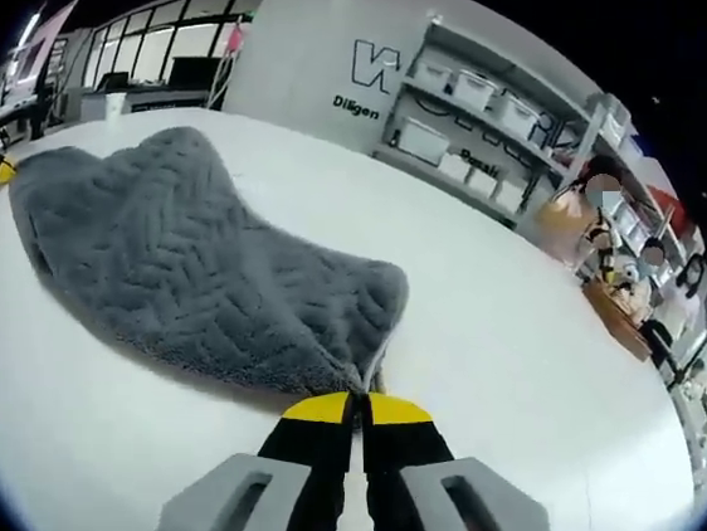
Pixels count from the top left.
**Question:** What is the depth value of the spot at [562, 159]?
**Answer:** 69.2in

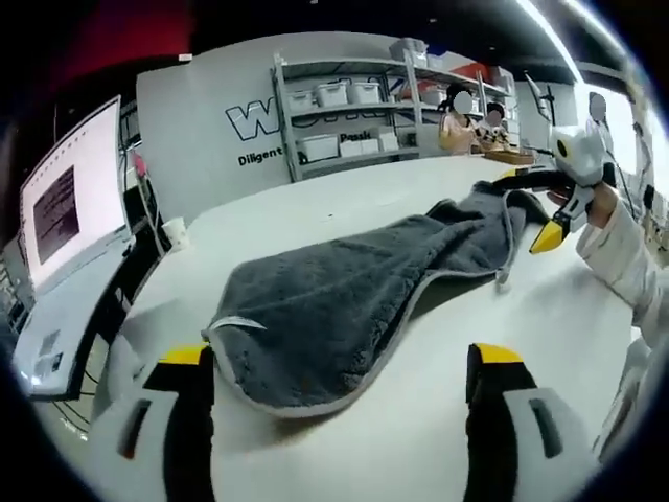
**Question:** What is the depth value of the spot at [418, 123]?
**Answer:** 82.8in

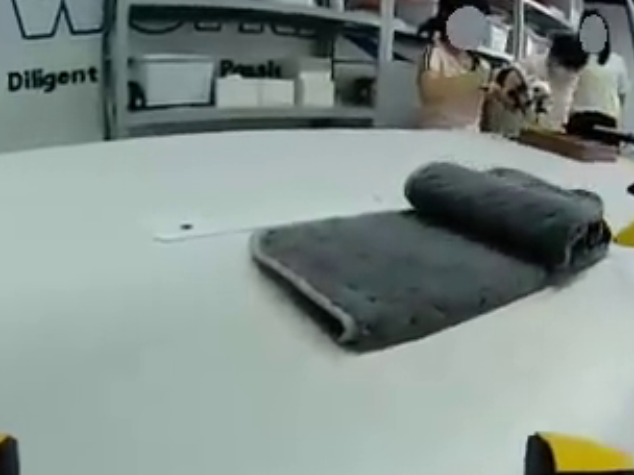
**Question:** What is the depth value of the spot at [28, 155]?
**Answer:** 28.6in

